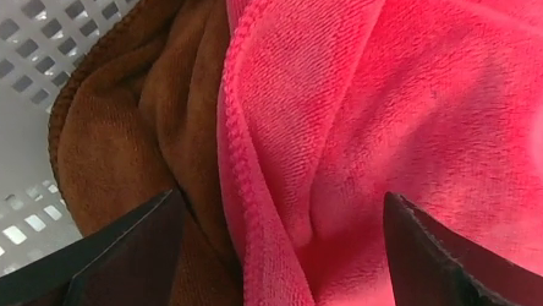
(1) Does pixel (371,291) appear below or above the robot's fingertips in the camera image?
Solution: below
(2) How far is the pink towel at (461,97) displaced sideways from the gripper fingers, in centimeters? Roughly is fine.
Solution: 5 cm right
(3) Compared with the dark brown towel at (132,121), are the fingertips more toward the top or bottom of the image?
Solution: bottom
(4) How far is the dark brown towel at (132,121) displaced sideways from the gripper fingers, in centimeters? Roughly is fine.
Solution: 6 cm left
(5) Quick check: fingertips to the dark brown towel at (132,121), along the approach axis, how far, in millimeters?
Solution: ~38 mm
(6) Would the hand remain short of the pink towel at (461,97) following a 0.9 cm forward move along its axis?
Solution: yes
